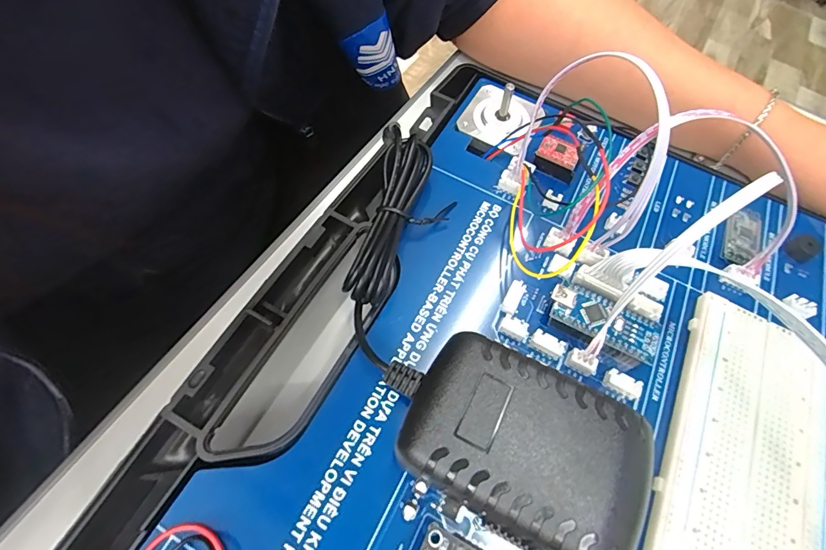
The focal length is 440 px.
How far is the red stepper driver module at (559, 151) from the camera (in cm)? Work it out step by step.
Edge pixels: (540, 143), (578, 159)
Actual size ≈ 2.2 cm
Size in pixels = √((578 - 540)² + (159 - 143)²) = 41 px
Distance from the camera = focal length · actual size / size in pixels = 440 · 2.2 / 41 = 23.6 cm
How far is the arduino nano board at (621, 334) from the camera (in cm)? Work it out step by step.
Edge pixels: (551, 296), (657, 347)
Actual size ≈ 4.9 cm
Size in pixels = √((657 - 551)² + (347 - 296)²) = 118 px
Distance from the camera = focal length · actual size / size in pixels = 440 · 4.9 / 118 = 18.3 cm
